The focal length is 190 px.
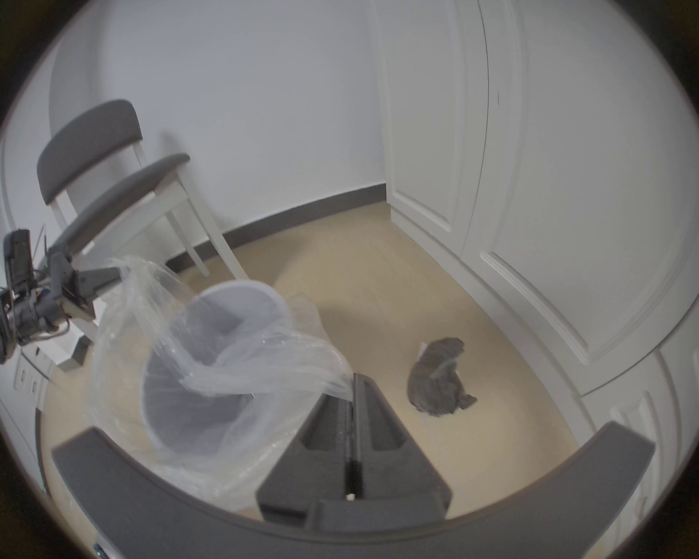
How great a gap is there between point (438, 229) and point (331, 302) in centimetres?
34.4

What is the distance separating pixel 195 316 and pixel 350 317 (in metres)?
0.329

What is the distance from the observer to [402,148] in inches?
18.25

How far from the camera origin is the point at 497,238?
0.292 meters

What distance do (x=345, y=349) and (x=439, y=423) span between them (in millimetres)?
238

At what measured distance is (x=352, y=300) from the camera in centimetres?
49.3

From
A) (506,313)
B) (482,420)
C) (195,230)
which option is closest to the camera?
(482,420)

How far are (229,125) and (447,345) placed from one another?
2.929ft

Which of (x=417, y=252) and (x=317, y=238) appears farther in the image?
(x=317, y=238)

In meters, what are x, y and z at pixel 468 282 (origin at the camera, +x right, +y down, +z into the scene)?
(0.302, 0.007, 0.429)

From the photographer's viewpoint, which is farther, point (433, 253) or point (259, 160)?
point (259, 160)

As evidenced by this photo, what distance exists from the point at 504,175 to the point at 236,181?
84.0 cm

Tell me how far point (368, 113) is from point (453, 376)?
2.936 feet

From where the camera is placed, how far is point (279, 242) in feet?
2.532

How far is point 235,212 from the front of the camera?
70.9 cm

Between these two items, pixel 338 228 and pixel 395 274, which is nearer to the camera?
pixel 395 274

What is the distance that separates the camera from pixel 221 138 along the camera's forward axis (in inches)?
19.90

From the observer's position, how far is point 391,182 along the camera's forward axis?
1.972ft

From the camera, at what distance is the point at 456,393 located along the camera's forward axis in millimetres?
174

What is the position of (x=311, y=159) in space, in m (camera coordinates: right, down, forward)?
(-0.154, -0.487, 0.677)

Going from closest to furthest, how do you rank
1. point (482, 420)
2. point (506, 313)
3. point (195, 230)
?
point (482, 420), point (506, 313), point (195, 230)

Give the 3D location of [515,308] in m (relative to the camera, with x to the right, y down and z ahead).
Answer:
(0.321, 0.054, 0.288)

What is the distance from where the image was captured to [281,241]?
76.9 cm
